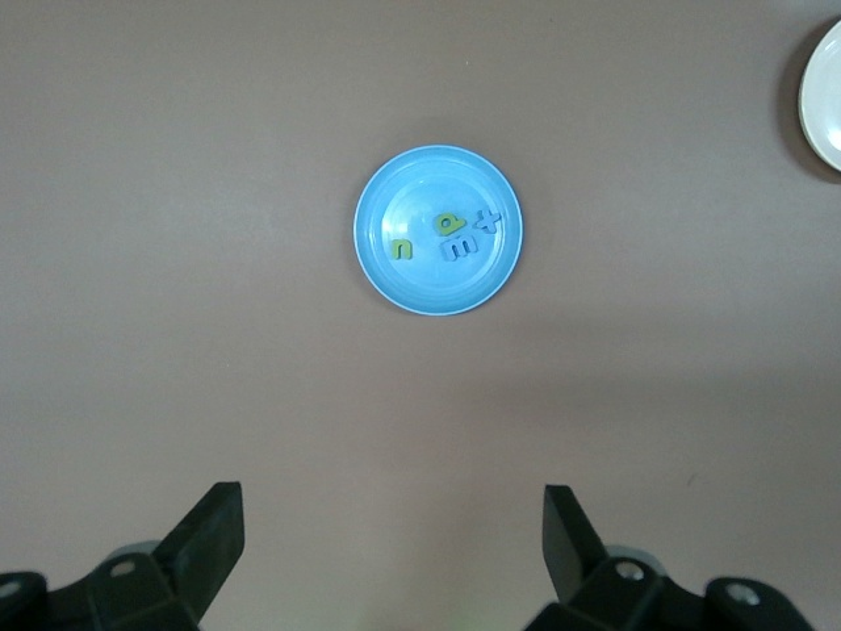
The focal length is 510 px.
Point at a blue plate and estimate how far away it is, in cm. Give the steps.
Position in the image: (439, 220)
Edge pixels: (354, 230), (522, 230)
Size in pixels = 522 - 354 = 168 px
True size ≈ 19.9 cm
Depth = focal length × true size / size in pixels = 510 × 19.9 / 168 = 60.4 cm
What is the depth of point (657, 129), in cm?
60.8
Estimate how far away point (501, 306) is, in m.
0.633
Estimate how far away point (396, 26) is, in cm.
59.2
